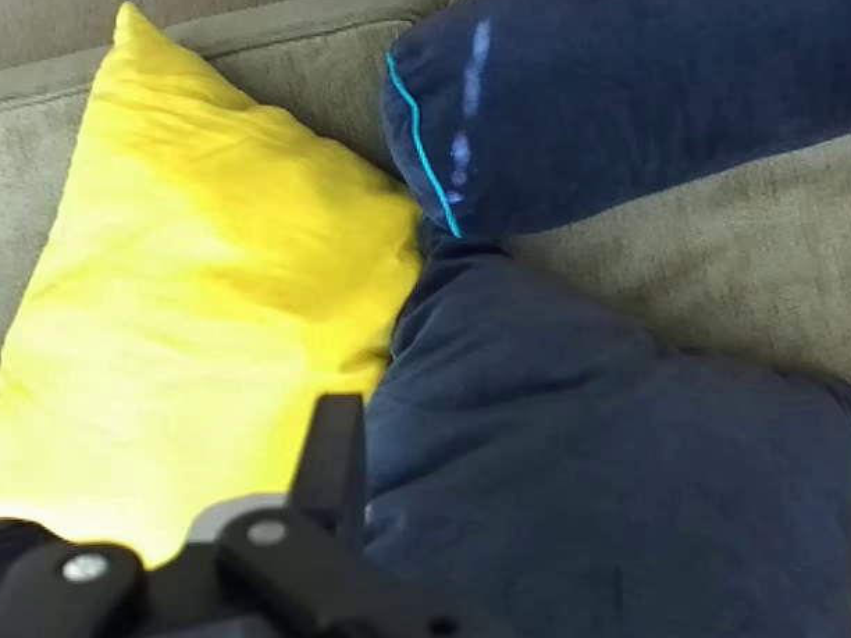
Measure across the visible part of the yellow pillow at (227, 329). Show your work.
Actual span ≈ 28.5 cm
Edges: (39, 260), (373, 383)
Span in the image = √((373 − 39)² + (383 − 260)²) = 356 px
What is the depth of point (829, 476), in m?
0.742
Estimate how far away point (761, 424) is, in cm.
72.6
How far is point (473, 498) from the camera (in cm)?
66.0
